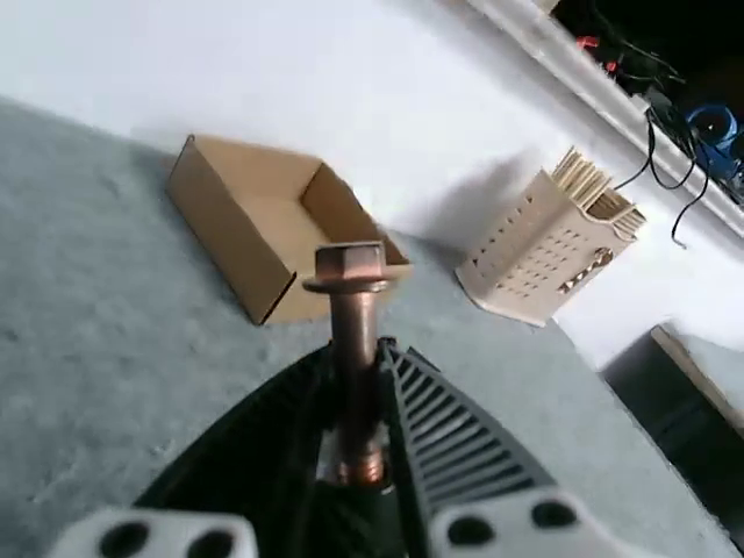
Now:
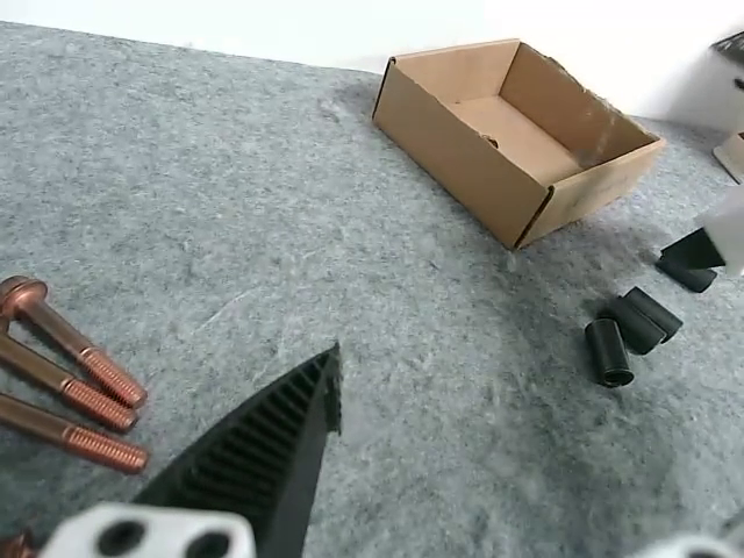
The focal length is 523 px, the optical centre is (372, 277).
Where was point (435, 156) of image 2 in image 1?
[213, 242]
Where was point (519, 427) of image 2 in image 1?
hidden
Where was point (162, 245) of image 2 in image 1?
out of view
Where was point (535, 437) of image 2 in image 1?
hidden
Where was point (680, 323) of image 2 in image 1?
hidden
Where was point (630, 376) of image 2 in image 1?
hidden
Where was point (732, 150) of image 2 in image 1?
[466, 272]
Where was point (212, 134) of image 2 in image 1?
out of view
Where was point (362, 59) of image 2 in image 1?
[154, 134]
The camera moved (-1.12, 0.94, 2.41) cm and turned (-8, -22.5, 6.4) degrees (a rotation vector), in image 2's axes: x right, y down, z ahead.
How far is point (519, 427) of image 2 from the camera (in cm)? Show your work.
Match in image 1: hidden, so can't triangulate
Depth by eye ≈ 25.3 cm
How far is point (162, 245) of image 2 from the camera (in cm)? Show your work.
Match in image 1: out of view, so can't triangulate
Depth by eye ≈ 26.9 cm
